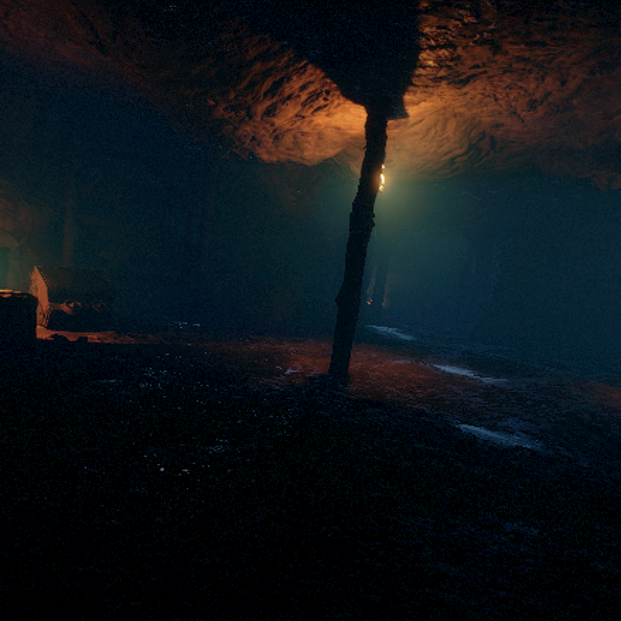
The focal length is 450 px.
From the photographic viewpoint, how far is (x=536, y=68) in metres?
8.04

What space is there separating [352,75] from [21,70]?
280 inches

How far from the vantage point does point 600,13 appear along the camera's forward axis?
5.63 metres

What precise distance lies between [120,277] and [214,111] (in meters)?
5.76

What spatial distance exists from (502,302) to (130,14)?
50.8ft

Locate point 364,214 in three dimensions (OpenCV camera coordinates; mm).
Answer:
(888, -1618, 8245)

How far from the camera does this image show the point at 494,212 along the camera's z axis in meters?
17.8

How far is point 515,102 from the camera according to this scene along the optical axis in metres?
9.29

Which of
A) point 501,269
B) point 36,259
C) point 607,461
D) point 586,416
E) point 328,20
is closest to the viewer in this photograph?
point 607,461

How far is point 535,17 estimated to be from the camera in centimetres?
591

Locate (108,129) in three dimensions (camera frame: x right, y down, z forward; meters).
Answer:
(-5.27, -4.63, 11.89)

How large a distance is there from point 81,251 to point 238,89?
818 cm

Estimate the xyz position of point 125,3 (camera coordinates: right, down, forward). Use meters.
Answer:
(-2.25, -3.64, 5.72)

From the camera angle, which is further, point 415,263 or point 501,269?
point 415,263

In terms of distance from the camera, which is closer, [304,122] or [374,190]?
[374,190]

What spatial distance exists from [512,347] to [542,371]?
5.73 metres

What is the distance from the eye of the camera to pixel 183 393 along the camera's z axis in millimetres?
5732

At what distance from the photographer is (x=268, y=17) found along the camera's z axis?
6.17 meters

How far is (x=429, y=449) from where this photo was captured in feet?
15.8

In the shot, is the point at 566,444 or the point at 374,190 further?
the point at 374,190

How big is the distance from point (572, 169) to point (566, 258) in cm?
749

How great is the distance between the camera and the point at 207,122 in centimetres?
904

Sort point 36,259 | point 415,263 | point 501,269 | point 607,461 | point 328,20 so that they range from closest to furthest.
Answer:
1. point 607,461
2. point 328,20
3. point 36,259
4. point 501,269
5. point 415,263
